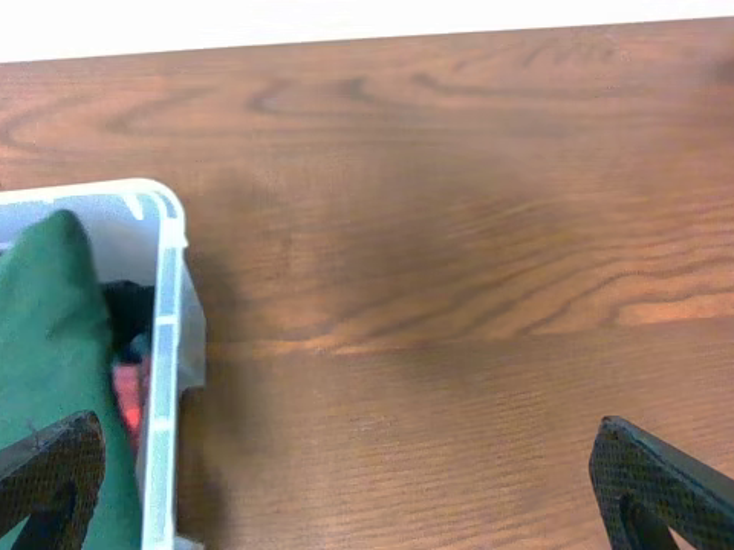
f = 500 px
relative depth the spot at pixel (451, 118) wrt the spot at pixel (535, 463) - 138 mm
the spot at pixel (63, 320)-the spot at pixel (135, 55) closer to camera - the spot at pixel (63, 320)
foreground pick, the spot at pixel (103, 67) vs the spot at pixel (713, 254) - the spot at pixel (713, 254)
